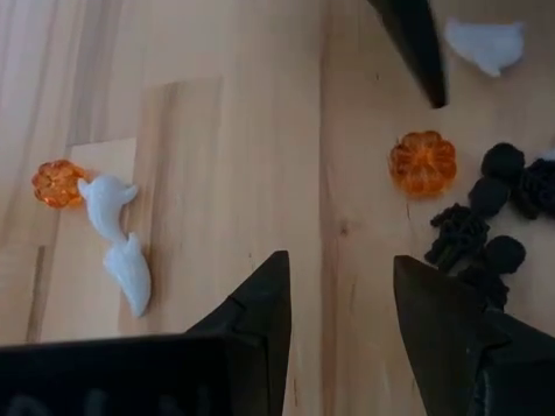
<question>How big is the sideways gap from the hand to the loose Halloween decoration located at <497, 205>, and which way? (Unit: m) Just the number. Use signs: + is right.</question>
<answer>+0.043</answer>
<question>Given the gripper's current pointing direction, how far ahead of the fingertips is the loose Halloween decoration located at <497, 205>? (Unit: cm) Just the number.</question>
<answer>1.7</answer>
